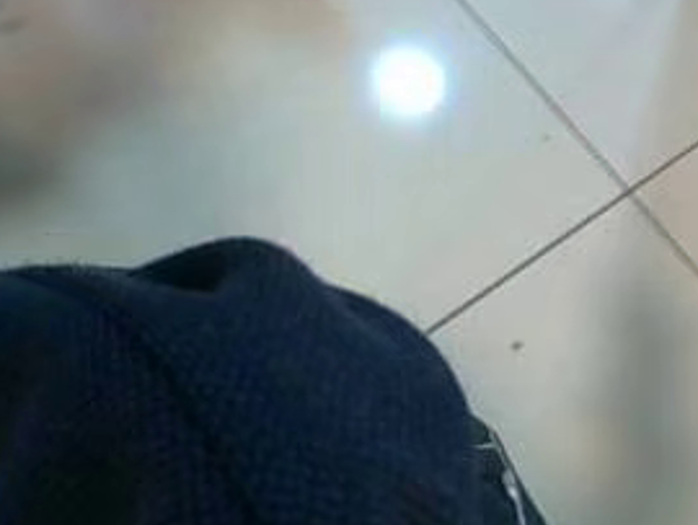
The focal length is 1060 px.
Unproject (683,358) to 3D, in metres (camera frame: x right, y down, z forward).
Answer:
(0.304, 0.088, 0.978)

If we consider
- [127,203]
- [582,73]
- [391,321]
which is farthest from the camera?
[582,73]

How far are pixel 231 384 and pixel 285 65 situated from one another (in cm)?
93.4

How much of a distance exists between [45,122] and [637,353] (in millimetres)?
560

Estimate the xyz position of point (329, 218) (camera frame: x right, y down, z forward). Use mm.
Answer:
(-18, -38, 930)

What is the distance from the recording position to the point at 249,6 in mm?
1002

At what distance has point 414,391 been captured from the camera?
0.080 metres

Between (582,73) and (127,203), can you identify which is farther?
(582,73)

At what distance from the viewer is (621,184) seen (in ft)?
3.420

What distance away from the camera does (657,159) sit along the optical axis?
1.071 metres

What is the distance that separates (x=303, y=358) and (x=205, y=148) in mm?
861

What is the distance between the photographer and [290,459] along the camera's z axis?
0.069 meters

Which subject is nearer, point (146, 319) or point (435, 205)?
point (146, 319)

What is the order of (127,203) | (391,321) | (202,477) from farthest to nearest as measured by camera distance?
(127,203) > (391,321) > (202,477)

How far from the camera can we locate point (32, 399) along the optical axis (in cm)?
8.4

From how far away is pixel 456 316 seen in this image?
3.045 ft

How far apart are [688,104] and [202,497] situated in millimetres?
1122

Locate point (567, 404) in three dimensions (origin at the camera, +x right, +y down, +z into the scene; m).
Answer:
(0.188, 0.123, 0.924)

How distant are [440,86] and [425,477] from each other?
978mm

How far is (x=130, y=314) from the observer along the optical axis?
0.079 metres

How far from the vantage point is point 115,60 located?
3.062ft

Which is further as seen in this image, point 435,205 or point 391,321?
point 435,205

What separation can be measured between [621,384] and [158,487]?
0.919m
